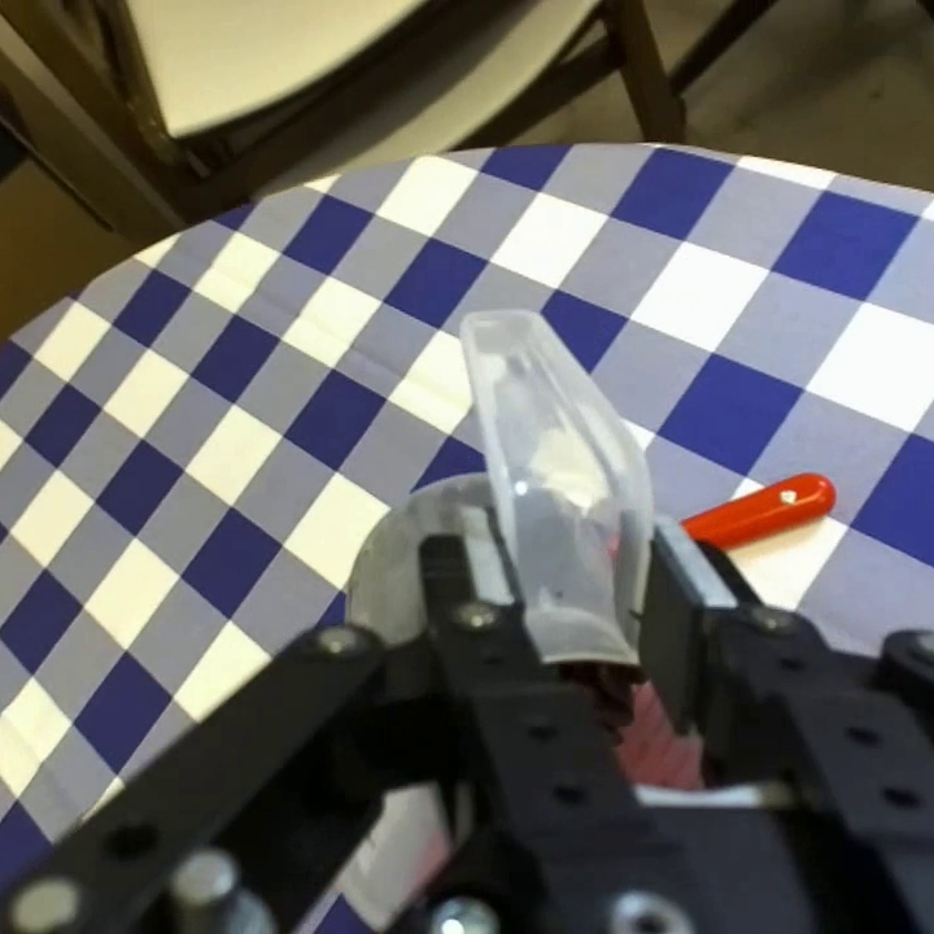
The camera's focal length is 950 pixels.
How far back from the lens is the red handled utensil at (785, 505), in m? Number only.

0.367

